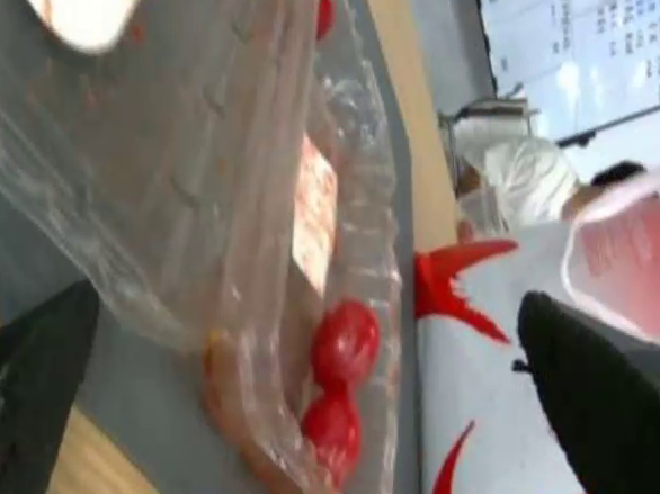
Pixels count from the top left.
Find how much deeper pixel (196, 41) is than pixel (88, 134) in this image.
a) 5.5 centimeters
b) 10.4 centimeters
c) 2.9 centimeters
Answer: a)
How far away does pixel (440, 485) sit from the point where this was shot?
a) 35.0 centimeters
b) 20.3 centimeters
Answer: a)
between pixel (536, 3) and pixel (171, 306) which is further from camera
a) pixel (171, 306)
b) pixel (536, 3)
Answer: b)
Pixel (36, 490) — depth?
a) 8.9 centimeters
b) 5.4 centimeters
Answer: a)
